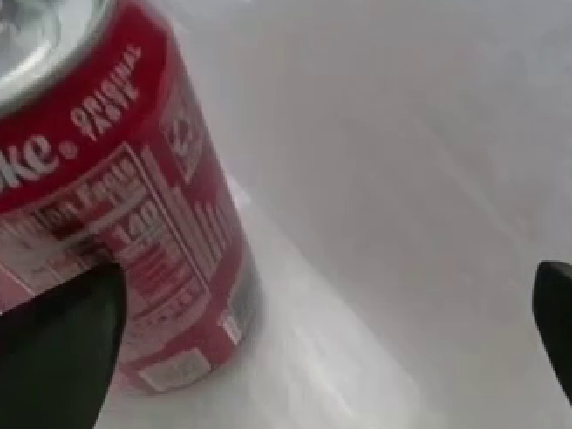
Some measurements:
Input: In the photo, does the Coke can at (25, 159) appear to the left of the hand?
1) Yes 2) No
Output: 1
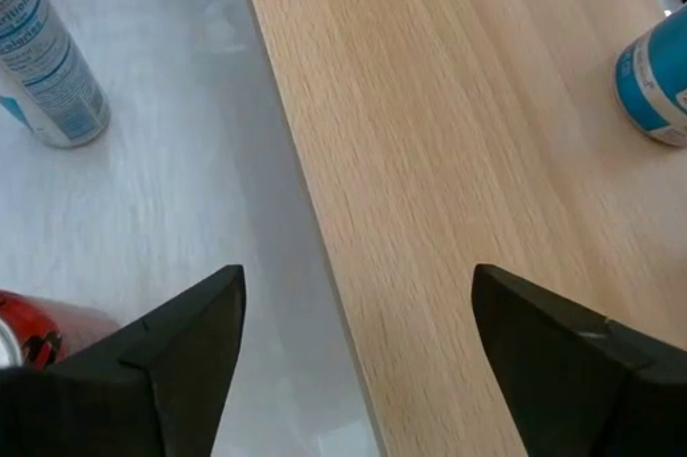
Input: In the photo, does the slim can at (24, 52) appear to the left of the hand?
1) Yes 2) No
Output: 1
